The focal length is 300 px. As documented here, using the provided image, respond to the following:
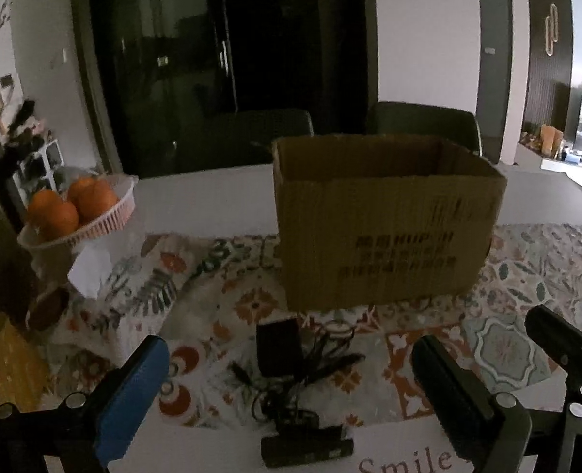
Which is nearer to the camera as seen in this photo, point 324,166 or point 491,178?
point 491,178

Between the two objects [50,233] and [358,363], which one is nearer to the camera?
[358,363]

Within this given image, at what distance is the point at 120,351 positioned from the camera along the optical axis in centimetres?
23.3

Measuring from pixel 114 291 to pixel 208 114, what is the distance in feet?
4.695

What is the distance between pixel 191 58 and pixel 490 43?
3156 millimetres

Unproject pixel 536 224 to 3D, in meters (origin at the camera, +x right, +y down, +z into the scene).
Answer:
(0.468, -0.031, 0.427)

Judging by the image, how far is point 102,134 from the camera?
1.378m

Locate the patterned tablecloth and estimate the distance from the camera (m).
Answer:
(507, 351), 0.241 m

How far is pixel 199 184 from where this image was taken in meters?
0.628

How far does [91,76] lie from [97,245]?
1.575 meters

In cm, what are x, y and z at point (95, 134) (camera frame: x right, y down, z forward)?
(-111.4, -60.2, 137.3)

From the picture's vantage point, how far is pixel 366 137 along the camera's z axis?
35.1cm

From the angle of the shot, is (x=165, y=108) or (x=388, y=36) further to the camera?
(x=165, y=108)

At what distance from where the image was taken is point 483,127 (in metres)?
2.754

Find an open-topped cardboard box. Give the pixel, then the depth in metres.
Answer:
(386, 225), 0.256 metres

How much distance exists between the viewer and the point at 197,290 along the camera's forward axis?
0.359 m

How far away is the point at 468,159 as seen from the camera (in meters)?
0.303

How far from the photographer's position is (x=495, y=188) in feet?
0.776

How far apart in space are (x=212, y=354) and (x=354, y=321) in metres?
0.153
